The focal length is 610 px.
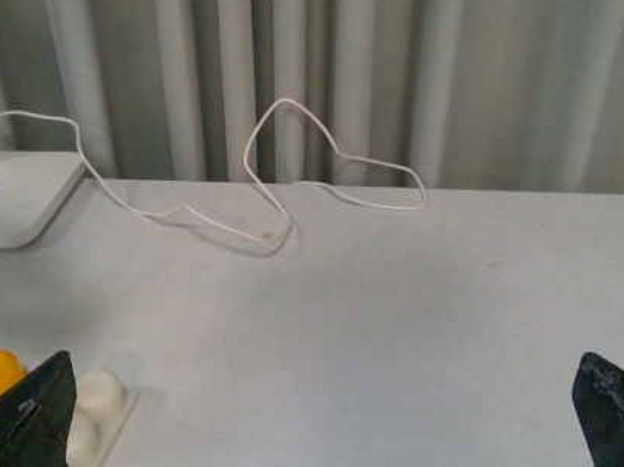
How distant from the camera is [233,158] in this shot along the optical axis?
0.59 m

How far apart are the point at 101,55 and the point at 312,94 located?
20.4cm

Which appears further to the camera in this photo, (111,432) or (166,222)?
(166,222)

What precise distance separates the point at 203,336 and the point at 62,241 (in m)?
0.17

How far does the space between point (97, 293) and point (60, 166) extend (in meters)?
0.19

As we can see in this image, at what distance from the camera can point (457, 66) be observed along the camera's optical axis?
21.77 inches

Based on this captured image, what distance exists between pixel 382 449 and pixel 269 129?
0.33 meters

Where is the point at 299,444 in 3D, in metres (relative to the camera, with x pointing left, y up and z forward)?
(0.007, -0.113, 0.327)

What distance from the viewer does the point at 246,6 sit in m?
0.52

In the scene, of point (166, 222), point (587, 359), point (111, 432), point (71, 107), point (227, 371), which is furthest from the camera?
point (71, 107)

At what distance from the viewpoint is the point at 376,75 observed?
56.2 cm

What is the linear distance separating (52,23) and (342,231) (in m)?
0.33

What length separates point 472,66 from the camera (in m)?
0.56

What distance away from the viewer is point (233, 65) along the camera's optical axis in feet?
1.78

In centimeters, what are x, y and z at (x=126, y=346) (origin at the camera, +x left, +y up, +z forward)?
(12.0, -7.3, 38.6)

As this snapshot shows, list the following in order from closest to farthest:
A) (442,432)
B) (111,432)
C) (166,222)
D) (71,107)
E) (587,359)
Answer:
(587,359)
(111,432)
(442,432)
(166,222)
(71,107)

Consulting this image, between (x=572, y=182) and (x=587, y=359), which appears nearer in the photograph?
(x=587, y=359)

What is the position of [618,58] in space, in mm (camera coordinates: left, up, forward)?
(-262, 150, 542)

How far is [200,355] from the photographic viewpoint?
38.2cm

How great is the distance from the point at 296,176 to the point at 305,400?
279 millimetres

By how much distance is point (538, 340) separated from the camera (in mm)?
403

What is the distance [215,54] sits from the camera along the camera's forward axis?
1.836 feet

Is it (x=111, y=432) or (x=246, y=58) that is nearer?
(x=111, y=432)
